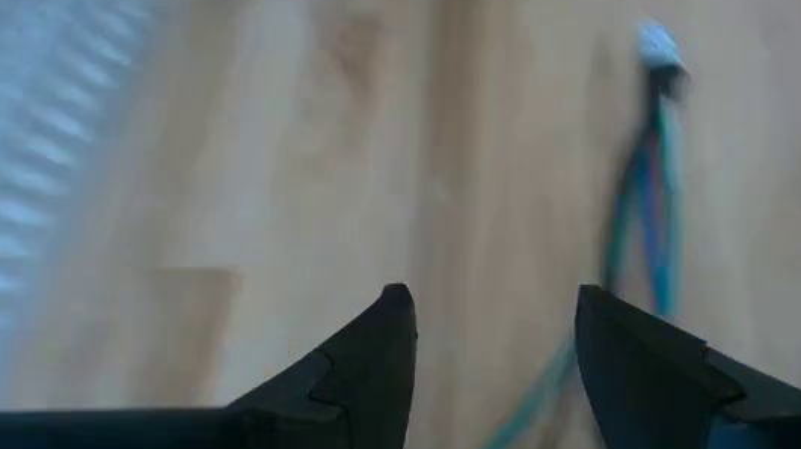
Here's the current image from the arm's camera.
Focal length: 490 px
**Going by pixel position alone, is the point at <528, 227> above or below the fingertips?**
above

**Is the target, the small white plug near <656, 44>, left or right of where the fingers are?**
right

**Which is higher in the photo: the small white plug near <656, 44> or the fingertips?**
the small white plug near <656, 44>

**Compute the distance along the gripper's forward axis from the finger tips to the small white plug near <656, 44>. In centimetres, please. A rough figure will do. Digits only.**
11

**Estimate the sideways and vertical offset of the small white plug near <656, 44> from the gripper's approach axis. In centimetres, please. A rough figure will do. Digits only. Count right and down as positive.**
7, -6

